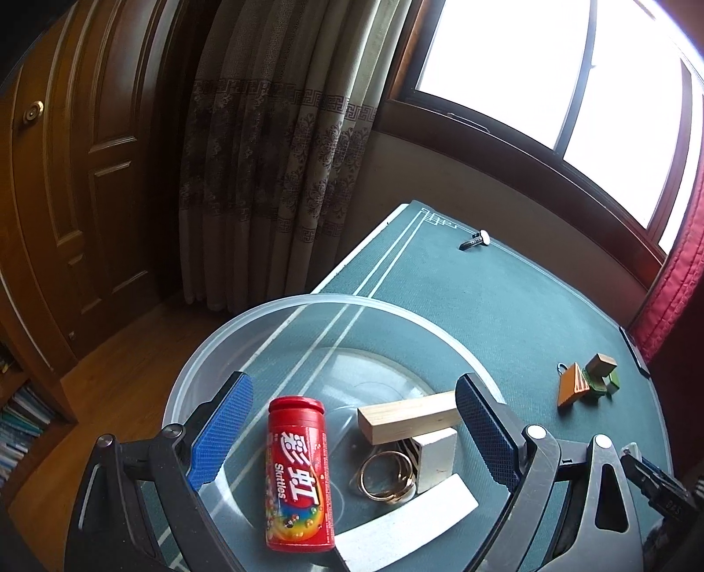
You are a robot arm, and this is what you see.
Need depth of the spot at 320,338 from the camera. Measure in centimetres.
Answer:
22.3 centimetres.
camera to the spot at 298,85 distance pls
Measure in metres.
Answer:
0.567 metres.
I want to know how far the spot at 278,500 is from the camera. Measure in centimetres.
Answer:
10.1 centimetres.
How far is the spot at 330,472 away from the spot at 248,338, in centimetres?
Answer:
10.7 centimetres.
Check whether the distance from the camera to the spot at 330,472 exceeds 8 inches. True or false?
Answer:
False.
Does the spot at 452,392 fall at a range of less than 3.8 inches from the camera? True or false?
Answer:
False.
